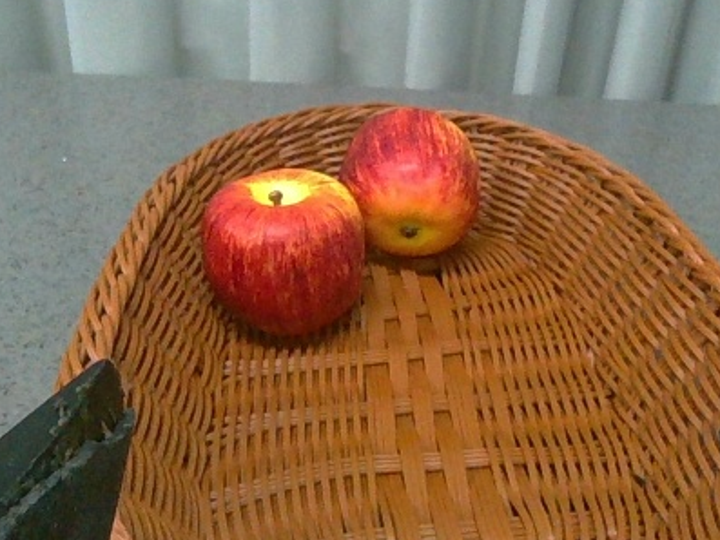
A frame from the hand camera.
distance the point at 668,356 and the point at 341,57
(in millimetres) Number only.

470

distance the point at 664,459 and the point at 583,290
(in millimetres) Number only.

101

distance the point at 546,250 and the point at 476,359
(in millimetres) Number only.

89

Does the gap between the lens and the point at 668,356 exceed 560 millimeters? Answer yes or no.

No.

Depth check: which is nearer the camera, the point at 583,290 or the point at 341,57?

point at 583,290

